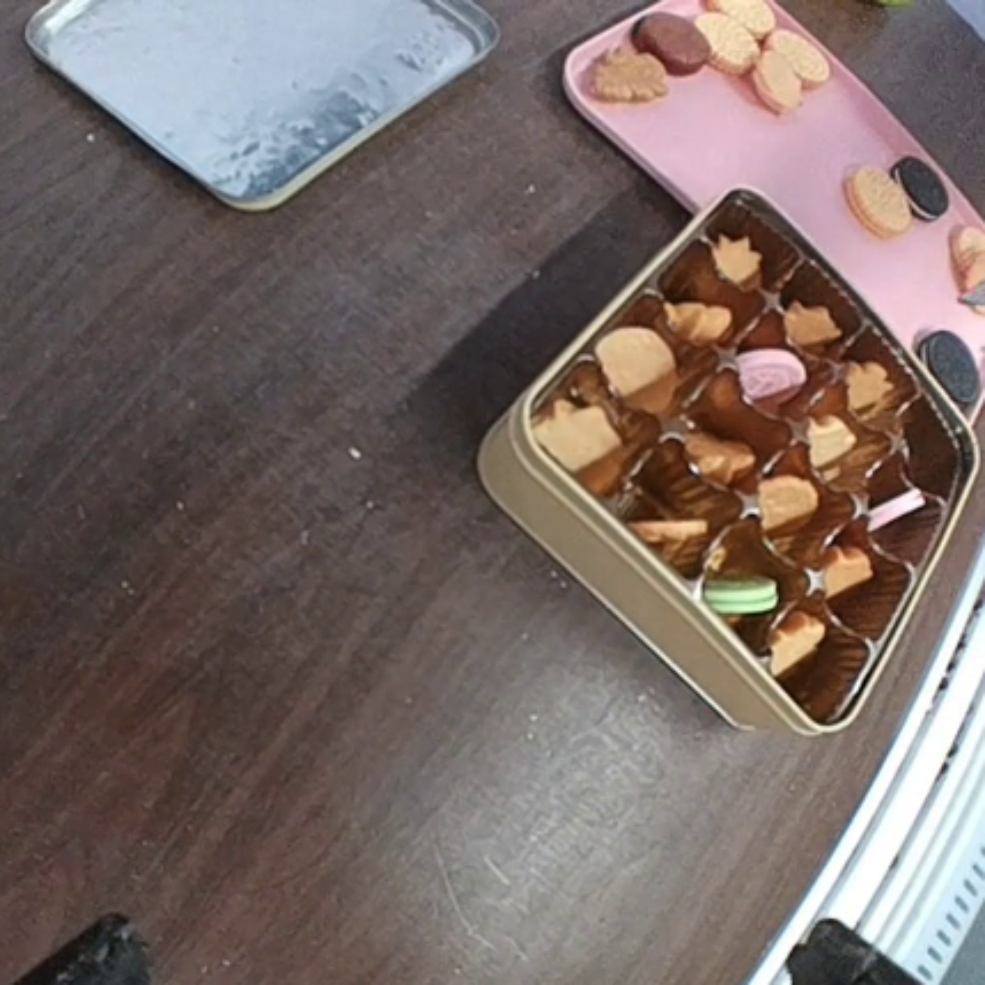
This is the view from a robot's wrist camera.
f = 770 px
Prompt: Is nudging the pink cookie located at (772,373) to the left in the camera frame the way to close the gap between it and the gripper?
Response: yes

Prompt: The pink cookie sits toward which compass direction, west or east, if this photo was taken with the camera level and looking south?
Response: west

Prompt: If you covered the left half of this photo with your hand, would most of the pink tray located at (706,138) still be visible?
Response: yes

